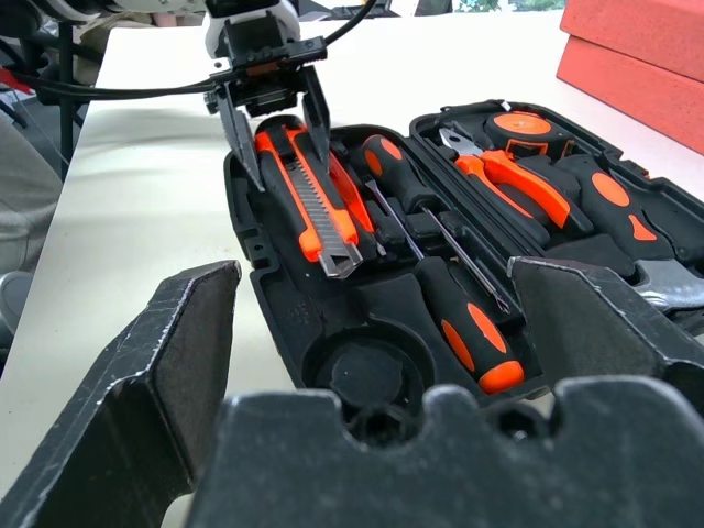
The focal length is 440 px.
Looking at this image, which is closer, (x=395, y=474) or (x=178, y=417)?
(x=395, y=474)

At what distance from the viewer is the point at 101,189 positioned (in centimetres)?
32.0

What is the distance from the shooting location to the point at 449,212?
0.912 feet

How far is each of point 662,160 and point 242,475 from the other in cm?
46.5

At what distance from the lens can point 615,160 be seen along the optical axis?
317 mm

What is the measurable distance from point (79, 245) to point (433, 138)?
0.28 meters

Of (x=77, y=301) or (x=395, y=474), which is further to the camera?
(x=77, y=301)

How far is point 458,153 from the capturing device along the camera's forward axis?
0.33 metres

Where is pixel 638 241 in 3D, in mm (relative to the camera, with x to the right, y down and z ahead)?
(173, -12, 257)

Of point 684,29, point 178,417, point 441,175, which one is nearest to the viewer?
point 178,417

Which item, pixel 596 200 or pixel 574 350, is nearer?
pixel 574 350

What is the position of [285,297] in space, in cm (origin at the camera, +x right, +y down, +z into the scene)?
(-3.2, 1.8, 22.2)

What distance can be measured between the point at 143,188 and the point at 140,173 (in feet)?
0.08

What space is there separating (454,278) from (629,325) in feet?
0.60

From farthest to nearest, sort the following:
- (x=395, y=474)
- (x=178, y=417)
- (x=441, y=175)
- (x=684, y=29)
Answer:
(x=684, y=29), (x=441, y=175), (x=178, y=417), (x=395, y=474)

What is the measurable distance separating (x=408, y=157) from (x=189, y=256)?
172 millimetres

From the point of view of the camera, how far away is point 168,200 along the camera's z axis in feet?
1.02

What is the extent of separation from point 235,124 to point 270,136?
2.2 centimetres

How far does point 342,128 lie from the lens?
34.5 centimetres

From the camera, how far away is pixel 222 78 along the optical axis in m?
0.26

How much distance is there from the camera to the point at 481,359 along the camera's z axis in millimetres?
201

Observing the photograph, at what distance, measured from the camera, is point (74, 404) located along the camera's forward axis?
0.06 meters

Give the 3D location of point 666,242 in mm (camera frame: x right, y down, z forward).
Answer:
(191, -12, 260)
